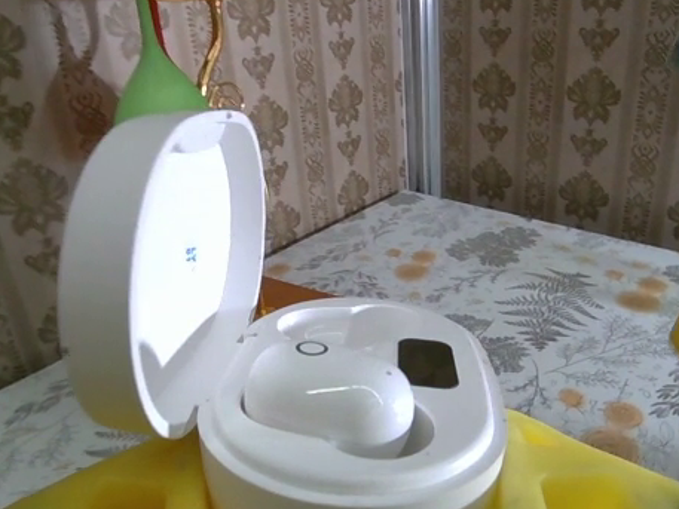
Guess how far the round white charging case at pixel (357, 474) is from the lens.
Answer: About 5.9 cm
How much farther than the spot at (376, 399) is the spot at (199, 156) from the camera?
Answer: About 2.3 cm
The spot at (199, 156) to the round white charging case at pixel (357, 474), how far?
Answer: About 5.4 cm
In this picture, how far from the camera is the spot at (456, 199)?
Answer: About 93.0 cm
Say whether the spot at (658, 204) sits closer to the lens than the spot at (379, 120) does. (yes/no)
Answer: Yes
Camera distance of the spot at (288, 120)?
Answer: About 73.2 cm
